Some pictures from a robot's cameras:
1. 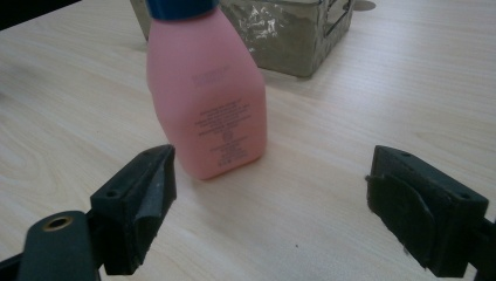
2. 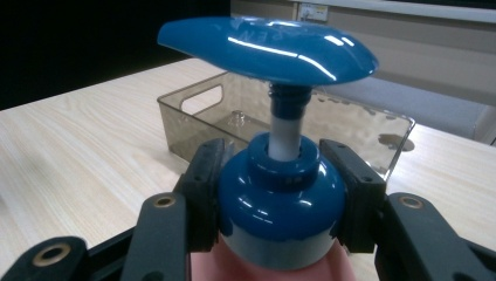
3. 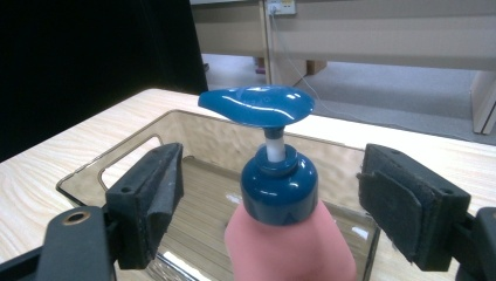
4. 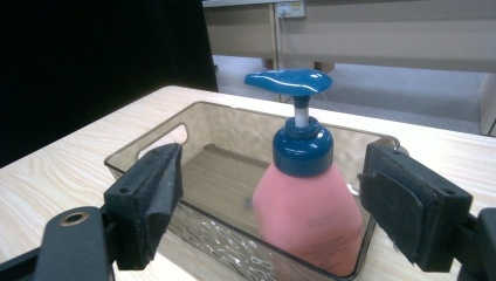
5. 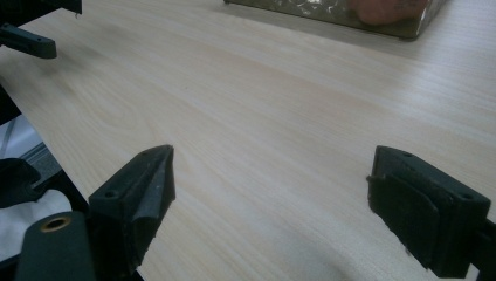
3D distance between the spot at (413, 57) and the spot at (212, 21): 237 mm
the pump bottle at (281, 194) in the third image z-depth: 112 mm
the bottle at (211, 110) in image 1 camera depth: 150 mm
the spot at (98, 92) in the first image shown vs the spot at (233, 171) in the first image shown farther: The spot at (98, 92) in the first image shown
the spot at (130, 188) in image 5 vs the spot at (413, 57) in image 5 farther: The spot at (413, 57) in image 5
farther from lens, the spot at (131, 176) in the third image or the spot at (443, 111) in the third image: The spot at (443, 111) in the third image
